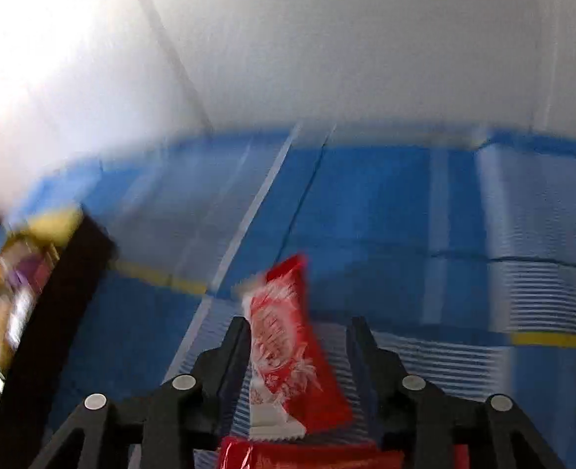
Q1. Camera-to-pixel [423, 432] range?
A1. It's about 5.3 centimetres away.

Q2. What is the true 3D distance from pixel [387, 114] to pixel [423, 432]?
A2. Straight line: 27.7 centimetres.

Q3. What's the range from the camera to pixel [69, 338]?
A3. Its depth is about 21.7 centimetres.

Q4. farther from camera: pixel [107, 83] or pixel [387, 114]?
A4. That would be pixel [107, 83].

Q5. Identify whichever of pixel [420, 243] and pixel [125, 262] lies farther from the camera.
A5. Pixel [125, 262], it's more distant.

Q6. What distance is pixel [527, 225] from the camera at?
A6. Roughly 16.9 centimetres.

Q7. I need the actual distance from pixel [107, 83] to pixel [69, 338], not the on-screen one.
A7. They're about 36.9 centimetres apart.

